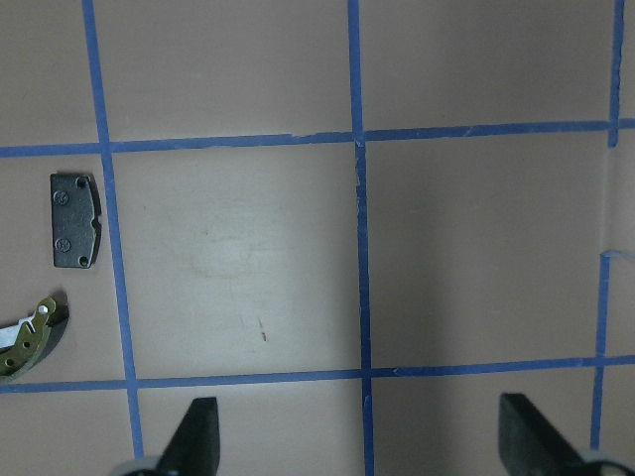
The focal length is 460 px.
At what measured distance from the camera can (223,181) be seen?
0.44 metres

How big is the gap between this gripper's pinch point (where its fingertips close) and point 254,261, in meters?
0.30

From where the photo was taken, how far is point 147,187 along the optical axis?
44.0cm

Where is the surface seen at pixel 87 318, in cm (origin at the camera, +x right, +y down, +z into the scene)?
(-23.3, 7.9, 46.0)

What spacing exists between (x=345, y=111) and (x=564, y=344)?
323mm

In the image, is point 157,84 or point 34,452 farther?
point 34,452

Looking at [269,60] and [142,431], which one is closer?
[269,60]

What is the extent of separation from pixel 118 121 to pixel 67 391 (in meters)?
0.28

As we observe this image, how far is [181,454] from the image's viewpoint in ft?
0.37

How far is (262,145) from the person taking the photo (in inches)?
17.12

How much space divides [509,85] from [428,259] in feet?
0.59

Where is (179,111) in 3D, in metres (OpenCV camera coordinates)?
(-0.132, -0.120, 0.429)

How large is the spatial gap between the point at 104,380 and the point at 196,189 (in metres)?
0.22

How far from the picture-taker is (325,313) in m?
0.46

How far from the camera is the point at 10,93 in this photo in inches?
16.74

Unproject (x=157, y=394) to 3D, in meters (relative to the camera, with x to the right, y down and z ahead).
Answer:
(-0.168, 0.159, 0.474)

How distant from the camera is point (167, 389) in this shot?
0.47 meters

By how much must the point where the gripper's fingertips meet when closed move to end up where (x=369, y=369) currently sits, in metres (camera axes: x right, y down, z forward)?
(0.038, 0.076, 0.312)

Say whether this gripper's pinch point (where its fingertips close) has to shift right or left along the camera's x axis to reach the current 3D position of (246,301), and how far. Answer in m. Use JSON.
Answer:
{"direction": "left", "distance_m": 0.086}

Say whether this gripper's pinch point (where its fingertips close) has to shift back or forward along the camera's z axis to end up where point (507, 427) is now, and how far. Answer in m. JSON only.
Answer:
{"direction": "back", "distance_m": 0.021}

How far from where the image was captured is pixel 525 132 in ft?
1.43

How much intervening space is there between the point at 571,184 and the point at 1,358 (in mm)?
580

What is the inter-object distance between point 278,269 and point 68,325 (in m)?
0.22

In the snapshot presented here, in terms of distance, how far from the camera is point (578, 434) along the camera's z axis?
48.7 centimetres

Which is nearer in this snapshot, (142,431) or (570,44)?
(570,44)
